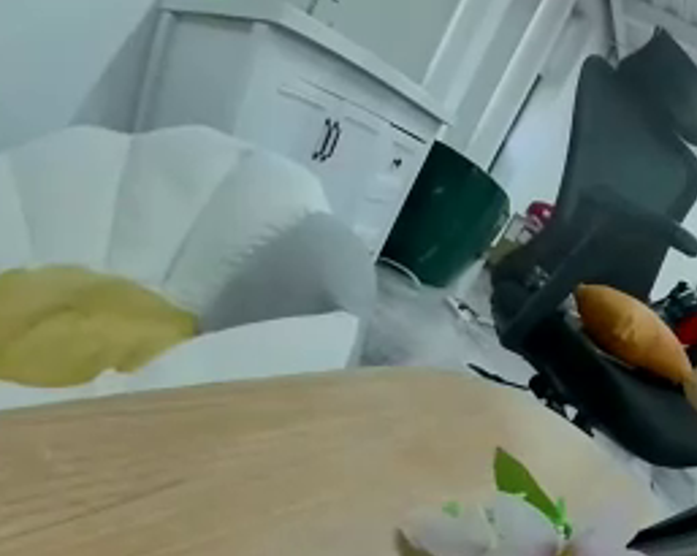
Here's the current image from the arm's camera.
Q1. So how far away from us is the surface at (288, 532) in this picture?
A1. The surface at (288, 532) sits about 13.7 cm away.

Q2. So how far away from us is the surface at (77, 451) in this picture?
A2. The surface at (77, 451) sits about 13.1 cm away.

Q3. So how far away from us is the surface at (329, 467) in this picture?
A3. The surface at (329, 467) sits about 18.0 cm away.

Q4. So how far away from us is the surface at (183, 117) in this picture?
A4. The surface at (183, 117) sits about 108.3 cm away.

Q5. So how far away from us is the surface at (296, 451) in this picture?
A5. The surface at (296, 451) sits about 18.1 cm away.

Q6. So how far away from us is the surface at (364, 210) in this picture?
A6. The surface at (364, 210) sits about 162.0 cm away.

